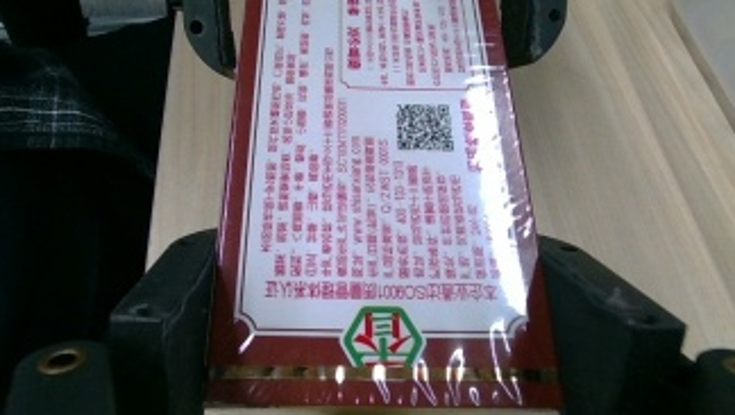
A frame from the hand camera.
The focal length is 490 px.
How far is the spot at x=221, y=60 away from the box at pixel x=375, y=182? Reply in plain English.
A string stretched from the spot at x=221, y=60 to the box at pixel x=375, y=182 would measure 65 mm.
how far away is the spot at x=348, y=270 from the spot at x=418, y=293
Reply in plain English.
In the real scene, the spot at x=418, y=293 and the spot at x=348, y=270 are separated by 11 mm, point to point.
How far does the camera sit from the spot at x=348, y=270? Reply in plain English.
In this image, the depth of the spot at x=348, y=270 is roughly 76 mm.
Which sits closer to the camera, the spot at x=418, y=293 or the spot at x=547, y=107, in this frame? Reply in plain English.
Measured from the camera, the closer of the spot at x=418, y=293 and the spot at x=547, y=107 is the spot at x=418, y=293.
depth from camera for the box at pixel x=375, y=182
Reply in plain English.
The depth at the box at pixel x=375, y=182 is 83 mm.
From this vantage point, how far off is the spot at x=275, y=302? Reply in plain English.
The depth of the spot at x=275, y=302 is 73 mm.
